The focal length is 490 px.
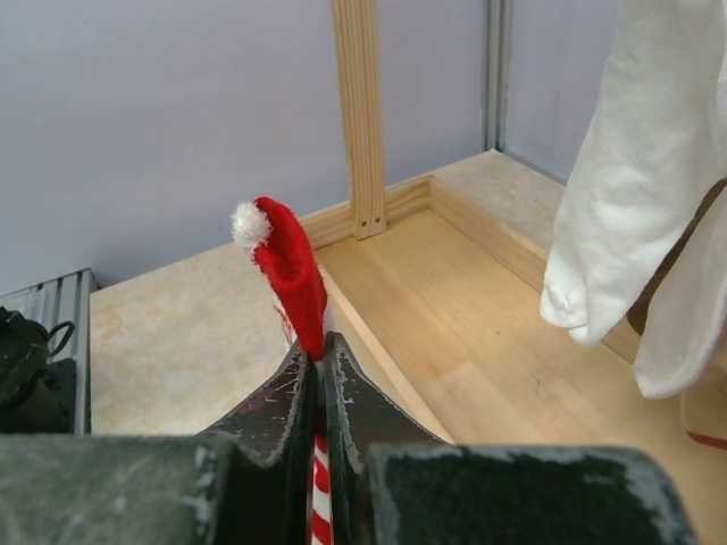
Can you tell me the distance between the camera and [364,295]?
0.605m

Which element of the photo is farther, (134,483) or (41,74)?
(41,74)

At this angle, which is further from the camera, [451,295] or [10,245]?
[10,245]

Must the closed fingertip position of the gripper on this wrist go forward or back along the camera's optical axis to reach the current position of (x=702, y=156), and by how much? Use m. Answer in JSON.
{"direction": "forward", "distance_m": 0.062}

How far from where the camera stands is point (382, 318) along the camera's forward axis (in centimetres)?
56.9

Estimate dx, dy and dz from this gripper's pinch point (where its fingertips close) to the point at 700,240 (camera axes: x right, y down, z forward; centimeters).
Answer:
(16.0, -3.6, 7.4)

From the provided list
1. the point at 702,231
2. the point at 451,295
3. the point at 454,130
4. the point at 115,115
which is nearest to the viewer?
the point at 702,231

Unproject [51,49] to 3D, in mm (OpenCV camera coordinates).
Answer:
(-383, -274, 579)

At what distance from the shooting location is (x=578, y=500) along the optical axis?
0.032 metres

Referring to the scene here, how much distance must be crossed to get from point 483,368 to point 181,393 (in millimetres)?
320

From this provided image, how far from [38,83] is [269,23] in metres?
0.309

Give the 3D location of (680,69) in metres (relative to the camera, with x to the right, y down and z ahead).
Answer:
(0.128, -0.082, 0.205)

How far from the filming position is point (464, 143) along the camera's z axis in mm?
916

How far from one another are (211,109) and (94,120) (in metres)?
0.157

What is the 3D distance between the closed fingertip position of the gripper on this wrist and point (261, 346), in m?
0.434

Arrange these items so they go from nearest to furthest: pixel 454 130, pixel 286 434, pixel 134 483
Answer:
pixel 134 483 < pixel 286 434 < pixel 454 130

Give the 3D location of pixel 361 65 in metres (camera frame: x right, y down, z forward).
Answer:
(-0.003, -0.237, 0.564)

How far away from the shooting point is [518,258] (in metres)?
0.585

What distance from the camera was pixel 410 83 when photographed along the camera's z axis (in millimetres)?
809

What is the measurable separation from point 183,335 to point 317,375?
53.2cm

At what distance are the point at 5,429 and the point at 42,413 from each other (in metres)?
0.033

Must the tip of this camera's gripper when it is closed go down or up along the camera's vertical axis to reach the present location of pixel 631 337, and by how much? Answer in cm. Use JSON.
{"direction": "down", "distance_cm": 3.9}

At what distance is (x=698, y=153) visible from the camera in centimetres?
21.1

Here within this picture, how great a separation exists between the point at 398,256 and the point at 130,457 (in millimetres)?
632

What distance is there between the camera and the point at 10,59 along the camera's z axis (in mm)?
567

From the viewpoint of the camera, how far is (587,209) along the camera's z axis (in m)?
0.261
